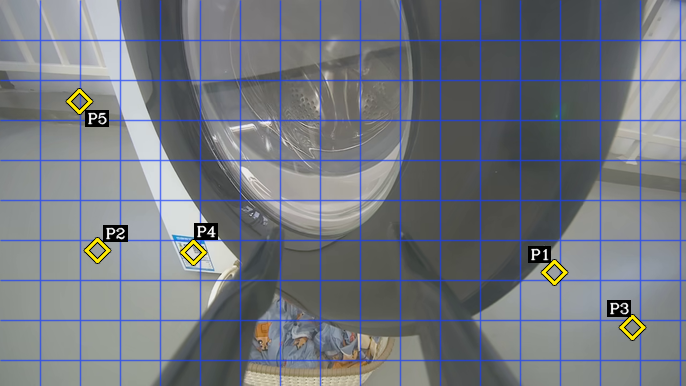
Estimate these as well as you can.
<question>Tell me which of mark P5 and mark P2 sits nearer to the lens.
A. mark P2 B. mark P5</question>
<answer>A. mark P2</answer>
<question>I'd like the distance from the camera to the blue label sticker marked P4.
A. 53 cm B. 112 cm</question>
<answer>A. 53 cm</answer>
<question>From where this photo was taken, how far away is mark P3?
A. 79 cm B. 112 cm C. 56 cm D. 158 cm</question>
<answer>C. 56 cm</answer>
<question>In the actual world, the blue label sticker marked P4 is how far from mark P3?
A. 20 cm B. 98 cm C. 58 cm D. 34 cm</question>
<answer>B. 98 cm</answer>
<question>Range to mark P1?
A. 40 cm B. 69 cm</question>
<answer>B. 69 cm</answer>
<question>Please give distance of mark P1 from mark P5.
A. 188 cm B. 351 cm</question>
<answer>A. 188 cm</answer>
